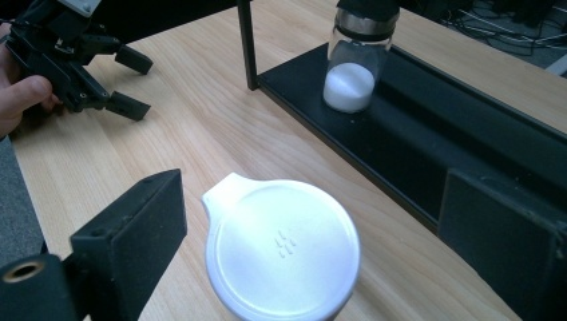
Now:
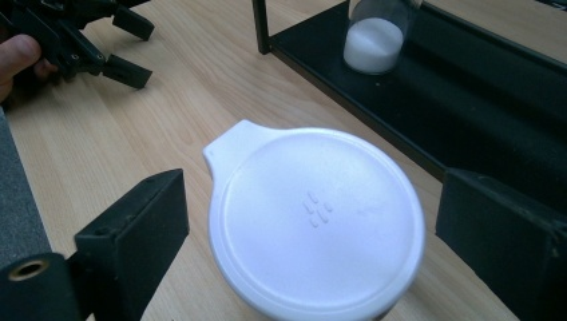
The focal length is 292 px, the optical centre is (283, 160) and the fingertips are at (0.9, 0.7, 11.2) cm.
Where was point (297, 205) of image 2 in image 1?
[270, 240]
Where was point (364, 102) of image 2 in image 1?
[340, 138]
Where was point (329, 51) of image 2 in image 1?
[311, 89]
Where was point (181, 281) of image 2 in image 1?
[174, 299]
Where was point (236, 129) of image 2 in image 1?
[226, 180]
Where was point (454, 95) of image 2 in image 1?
[418, 132]
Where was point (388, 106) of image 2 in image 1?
[361, 142]
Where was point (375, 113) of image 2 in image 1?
[349, 148]
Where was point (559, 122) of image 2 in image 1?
[505, 158]
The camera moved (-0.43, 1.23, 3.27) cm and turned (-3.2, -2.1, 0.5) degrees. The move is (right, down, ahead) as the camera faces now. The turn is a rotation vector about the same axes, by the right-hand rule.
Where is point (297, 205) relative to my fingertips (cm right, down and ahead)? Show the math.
Same point in image 1: (270, 240)
Lens distortion: small
Corrected for the turn = (270, 240) rotated by (3.2, 2.1, -0.5) degrees = (281, 223)
Shift in y = 223 - 205 = 18 px
Pixels from centre = 223 - 160 = 63 px
Depth = (focal length * move down - pixels from centre * move ahead) / shift = (292 * 1.23 - 63 * 3.27) / 18 = (359.16 - 206.01) / 18 = 153.15 / 18 = 8.5 cm
Right of the camera = (x - centre x) * depth / focal length = (297 - 283) * 8.5 / 292 = 0.4 cm
Down from the camera = (y - centre y) * depth / focal length = (205 - 160) * 8.5 / 292 = 1.3 cm
Offset = (right, down, depth) - fingertips = (0.4, 1.3, 8.5) - (0.9, 0.7, 11.2) = (-0.5, 0.6, -2.7) cm
Between the fingers? maybe
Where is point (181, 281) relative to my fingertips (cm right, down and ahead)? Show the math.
Same point in image 1: (174, 299)
Lens distortion: small
Corrected for the turn = (174, 299) rotated by (3.2, 2.1, -0.5) degrees = (190, 279)
Shift in x = 190 - 181 = 9 px, too small to triangulate
Estimated depth ≈ 19.4 cm
Right of the camera = (x - centre x) * depth / focal length = (181 - 283) * 19.4 / 292 = -6.8 cm
Down from the camera = (y - centre y) * depth / focal length = (281 - 160) * 19.4 / 292 = 8.0 cm
Offset = (right, down, depth) - fingertips = (-6.8, 8.0, 19.4) - (0.9, 0.7, 11.2) = (-7.7, 7.3, 8.2) cm
Between the fingers? no
